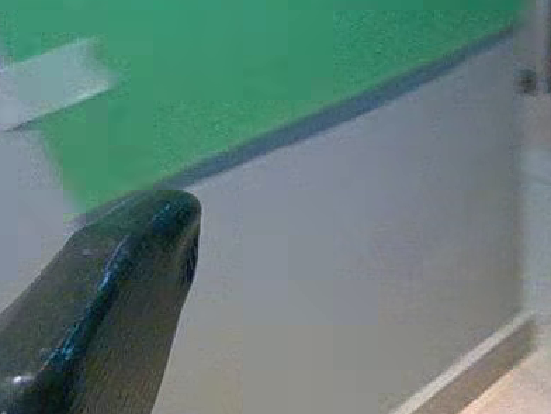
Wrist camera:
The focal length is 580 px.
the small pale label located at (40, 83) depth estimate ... 43 centimeters
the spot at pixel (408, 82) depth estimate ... 62 centimeters
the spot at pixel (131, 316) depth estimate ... 8 centimeters
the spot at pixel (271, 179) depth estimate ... 57 centimeters
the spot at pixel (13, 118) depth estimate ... 43 centimeters
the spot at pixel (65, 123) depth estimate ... 45 centimeters
